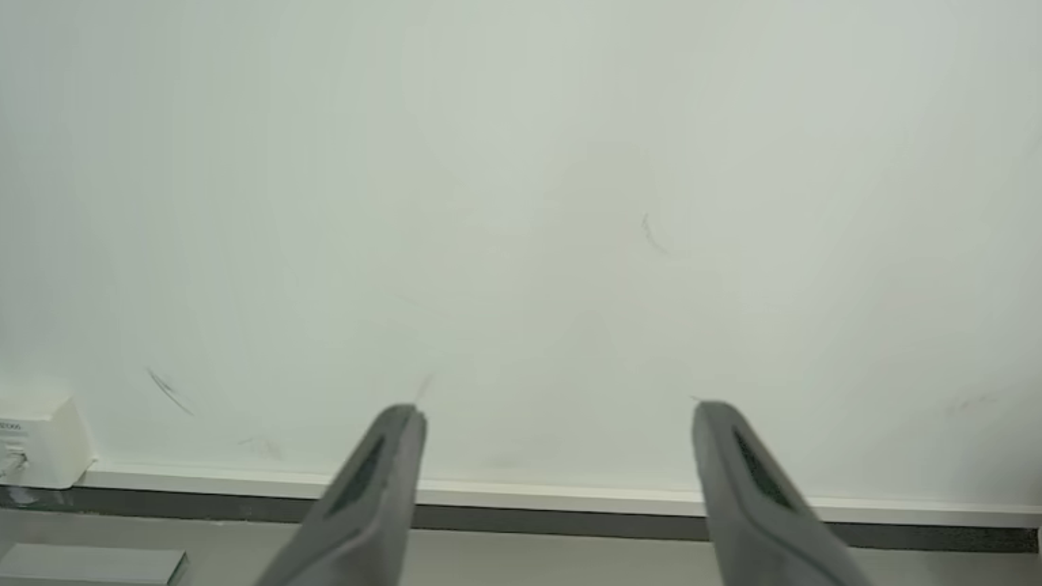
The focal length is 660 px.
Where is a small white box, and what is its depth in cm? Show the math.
Position in the image: (25, 420)
Opposite edges: (28, 390), (28, 486)
Apparent size = 486 − 390 = 96 px
Physical size ≈ 10.0 cm
Distance = focal length × physical size / apparent size = 660 × 10.0 / 96 = 68.8 cm
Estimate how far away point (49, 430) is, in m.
0.650
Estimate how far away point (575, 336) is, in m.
0.644
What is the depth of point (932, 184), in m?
0.566
